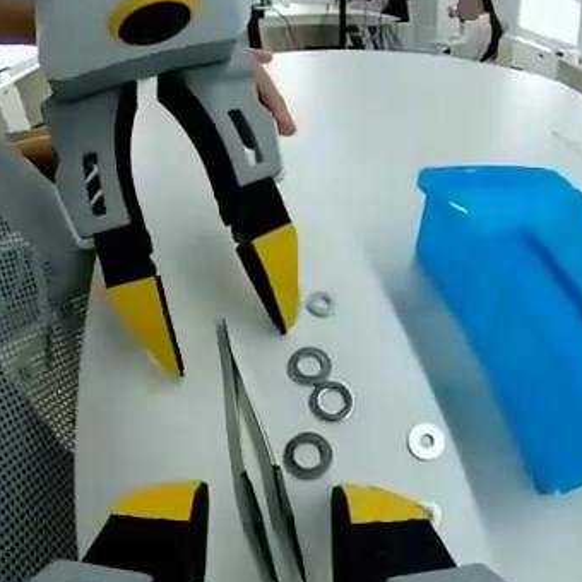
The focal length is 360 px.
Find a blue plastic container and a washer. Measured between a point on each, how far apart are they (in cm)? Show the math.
Blue plastic container: at (512, 219), depth ≈ 19.6 cm
Washer: at (307, 439), depth ≈ 14.0 cm
Gap in the image plane ≈ 18.5 cm
Depth gap = 19.6 − 14.0 = 5.6 cm
Total distance = √(gap in the image plane² + depth gap²) = √(18.5² + 5.6²) = 19.3 cm
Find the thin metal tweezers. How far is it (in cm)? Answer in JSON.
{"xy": [238, 399], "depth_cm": 15.5}
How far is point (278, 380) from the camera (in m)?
0.159
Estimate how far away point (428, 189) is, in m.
0.159
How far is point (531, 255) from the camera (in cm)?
19.4
